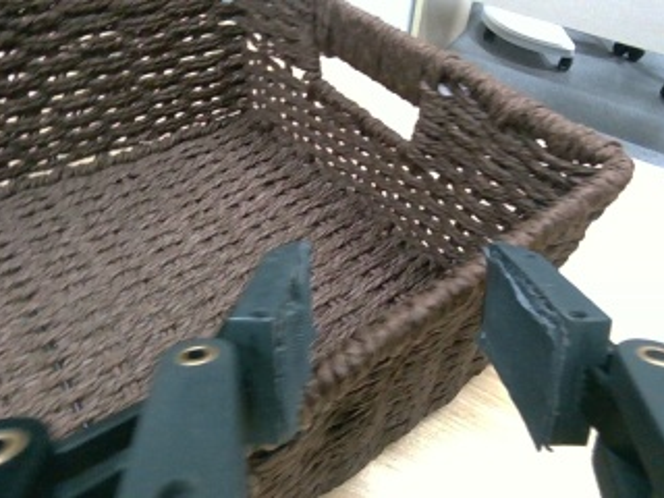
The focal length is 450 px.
Q1. Which is farther away in this picture, pixel (119, 326) or pixel (291, 36)?
A1. pixel (291, 36)

Q2. Taking pixel (378, 67) as the closer one, how much farther is pixel (44, 127) (millimeters)? Number only.
A2. 40

Q3. What distance is pixel (7, 301) from the camera at (millimeters)? Number only.
A3. 223

Q4. Which of pixel (640, 297) and pixel (654, 30) is at the greater distance from the camera?
A4. pixel (654, 30)

Q5. Now find how far pixel (119, 326) is from pixel (291, 36). I need it in millimeters. Number only.
A5. 195

